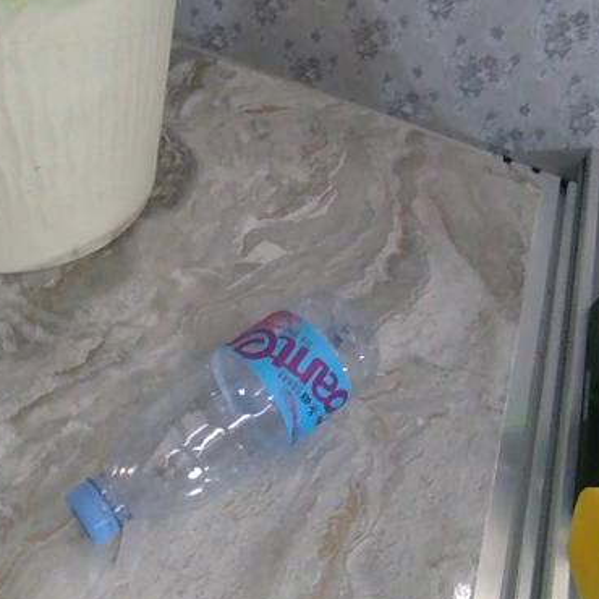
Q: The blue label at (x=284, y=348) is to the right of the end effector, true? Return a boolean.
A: True
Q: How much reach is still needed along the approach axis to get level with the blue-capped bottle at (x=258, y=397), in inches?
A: 8.7 inches.
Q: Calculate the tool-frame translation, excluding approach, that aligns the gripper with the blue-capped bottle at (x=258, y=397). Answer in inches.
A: Right 0.2 inches, down 5.3 inches.
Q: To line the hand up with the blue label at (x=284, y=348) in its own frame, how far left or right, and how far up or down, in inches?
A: Right 0.8 inches, down 4.5 inches.
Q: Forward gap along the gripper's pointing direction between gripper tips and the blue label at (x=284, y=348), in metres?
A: 0.239 metres.
